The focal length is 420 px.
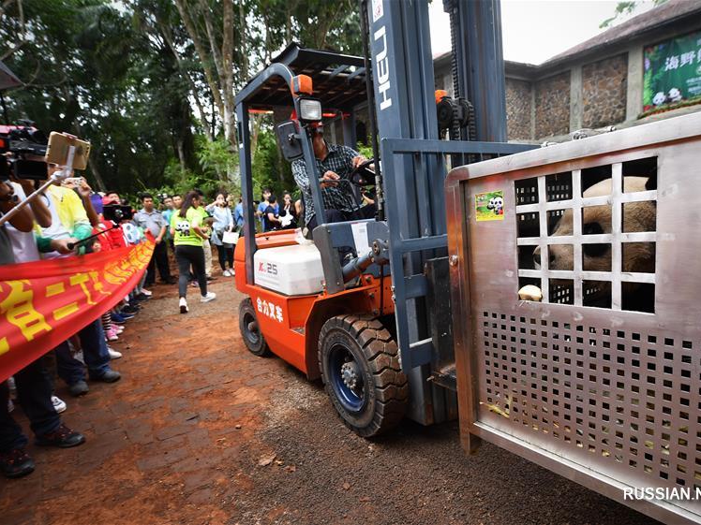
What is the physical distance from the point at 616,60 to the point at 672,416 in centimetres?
1362

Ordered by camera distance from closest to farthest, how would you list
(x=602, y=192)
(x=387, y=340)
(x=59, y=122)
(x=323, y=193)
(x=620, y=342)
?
(x=620, y=342)
(x=602, y=192)
(x=387, y=340)
(x=323, y=193)
(x=59, y=122)

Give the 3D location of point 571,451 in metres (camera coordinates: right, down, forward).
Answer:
(0.84, 0.72, 1.55)

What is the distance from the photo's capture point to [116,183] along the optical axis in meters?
26.7

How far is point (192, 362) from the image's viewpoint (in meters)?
5.22

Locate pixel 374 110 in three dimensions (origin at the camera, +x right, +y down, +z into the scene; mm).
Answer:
(168, -1033, 2851)

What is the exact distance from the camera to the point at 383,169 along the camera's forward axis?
2.19 metres

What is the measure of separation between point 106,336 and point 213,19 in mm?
13884

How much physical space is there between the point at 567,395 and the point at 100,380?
16.0 feet

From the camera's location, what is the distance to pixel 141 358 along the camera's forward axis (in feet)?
18.0

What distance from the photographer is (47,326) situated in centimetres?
342

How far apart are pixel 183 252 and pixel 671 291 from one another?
7435mm

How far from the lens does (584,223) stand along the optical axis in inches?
70.0

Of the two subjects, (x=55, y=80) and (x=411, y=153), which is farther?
(x=55, y=80)

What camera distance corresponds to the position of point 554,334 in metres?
1.55

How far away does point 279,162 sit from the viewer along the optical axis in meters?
20.7

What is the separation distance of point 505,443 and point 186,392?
3493 mm

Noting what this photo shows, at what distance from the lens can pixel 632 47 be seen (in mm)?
10968

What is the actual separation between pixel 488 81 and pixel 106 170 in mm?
28775

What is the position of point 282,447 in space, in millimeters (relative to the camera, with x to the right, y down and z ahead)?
(-494, 1367, 3126)

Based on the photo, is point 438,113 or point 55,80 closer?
point 438,113

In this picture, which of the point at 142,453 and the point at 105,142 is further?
the point at 105,142

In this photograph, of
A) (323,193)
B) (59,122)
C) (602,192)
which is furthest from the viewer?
(59,122)
